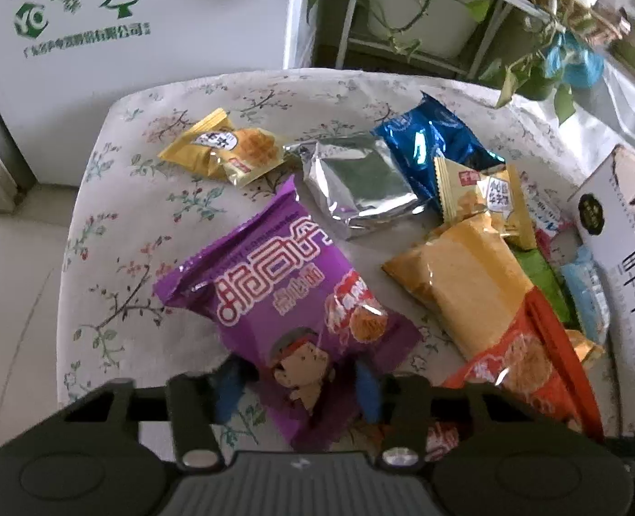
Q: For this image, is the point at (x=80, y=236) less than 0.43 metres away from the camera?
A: yes
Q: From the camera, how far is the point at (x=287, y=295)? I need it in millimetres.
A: 138 millimetres
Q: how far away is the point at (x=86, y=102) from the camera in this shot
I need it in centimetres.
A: 34.4 centimetres
